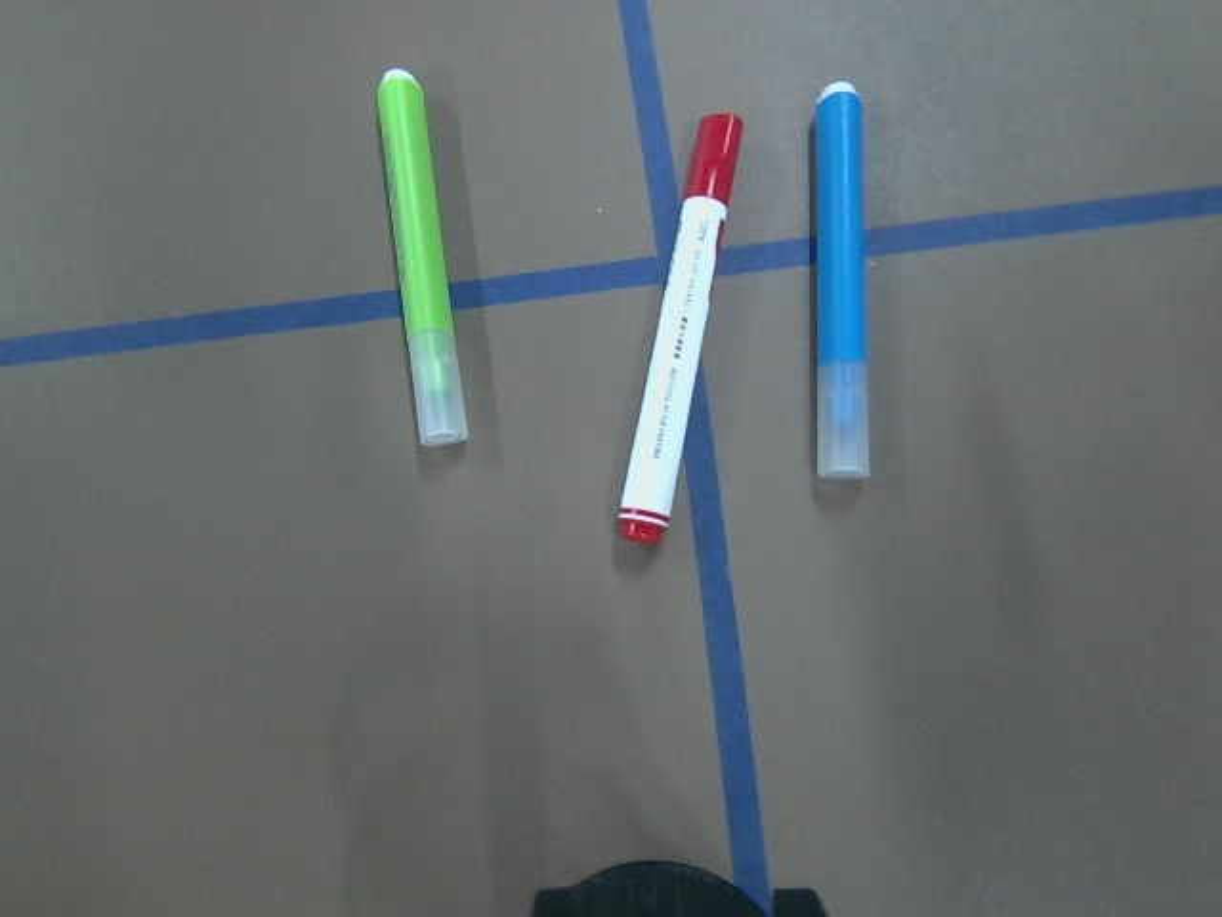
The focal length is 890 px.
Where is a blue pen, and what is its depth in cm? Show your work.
Pixel: (842, 362)
Opposite edges: (817, 281), (863, 280)
Apparent span = sqrt((863 - 817)^2 + (281 - 280)^2) = 46 px
Real span: about 1.4 cm
Distance from the camera = focal length * real span / apparent span = 890 * 1.4 / 46 = 27.1 cm
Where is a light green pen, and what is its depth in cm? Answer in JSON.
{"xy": [401, 96], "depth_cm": 30.3}
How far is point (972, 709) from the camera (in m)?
0.26
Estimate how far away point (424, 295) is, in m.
0.29
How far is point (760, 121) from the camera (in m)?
0.31
